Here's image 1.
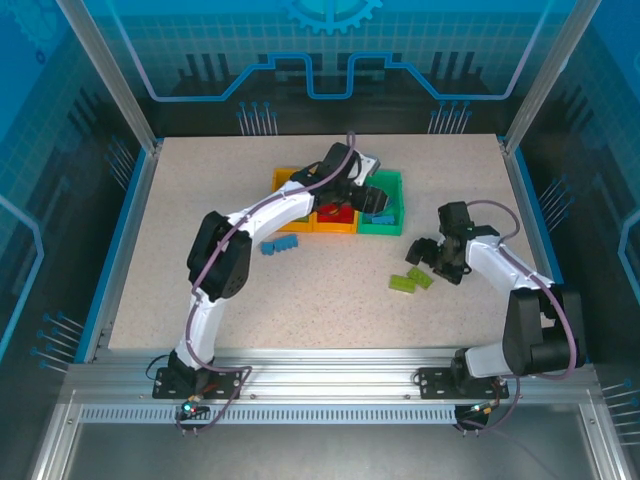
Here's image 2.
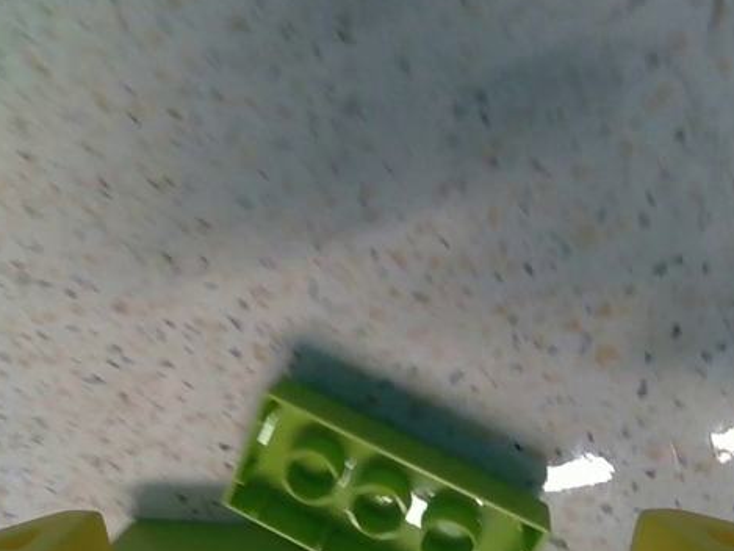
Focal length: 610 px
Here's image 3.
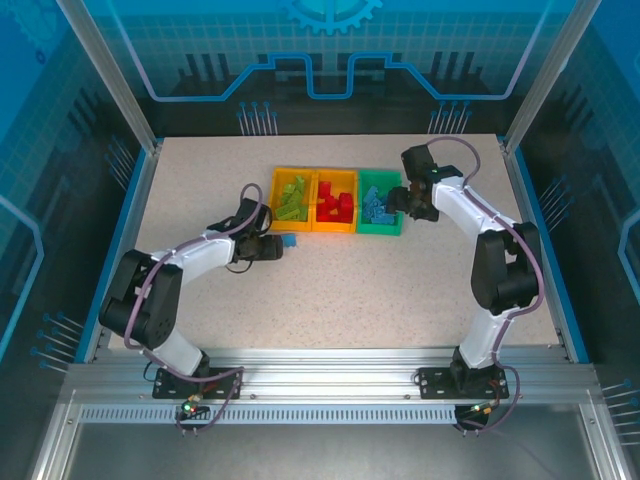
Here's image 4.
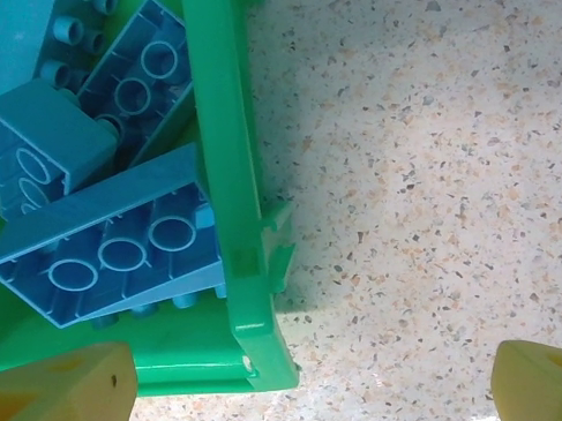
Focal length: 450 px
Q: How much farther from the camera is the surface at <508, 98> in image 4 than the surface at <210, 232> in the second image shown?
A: 3 cm.
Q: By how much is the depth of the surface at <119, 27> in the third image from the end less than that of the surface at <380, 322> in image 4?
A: 5 cm.
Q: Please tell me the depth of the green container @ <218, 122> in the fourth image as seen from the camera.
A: 10 cm.
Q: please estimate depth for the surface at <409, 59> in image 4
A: 17 cm.
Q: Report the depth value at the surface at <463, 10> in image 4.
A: 16 cm.
